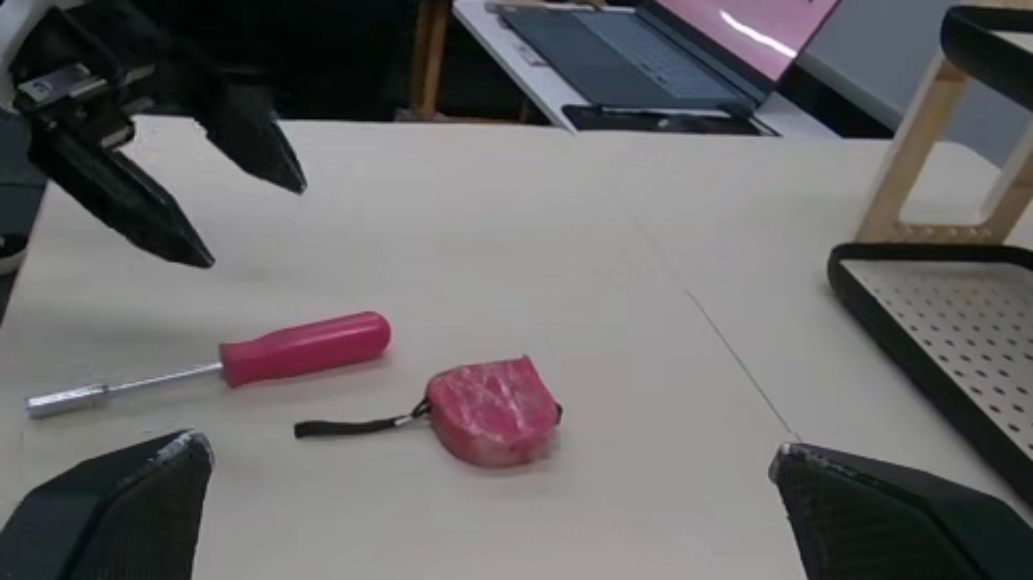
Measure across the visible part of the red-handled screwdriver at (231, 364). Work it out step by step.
Actual size ≈ 17.1 cm
Opposite edges: (25, 407), (389, 332)
Apparent size = sqrt((389 - 25)^2 + (407 - 332)^2) = 372 px
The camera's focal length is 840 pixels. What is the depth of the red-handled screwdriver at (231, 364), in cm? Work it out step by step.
Distance = focal length * actual size / apparent size = 840 * 17.1 / 372 = 38.6 cm
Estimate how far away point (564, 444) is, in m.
0.399
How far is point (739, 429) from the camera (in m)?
0.422
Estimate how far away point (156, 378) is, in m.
0.394
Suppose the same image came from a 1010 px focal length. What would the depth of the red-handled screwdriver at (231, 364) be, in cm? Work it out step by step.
Distance = focal length * actual size / apparent size = 1010 * 17.1 / 372 = 46.4 cm
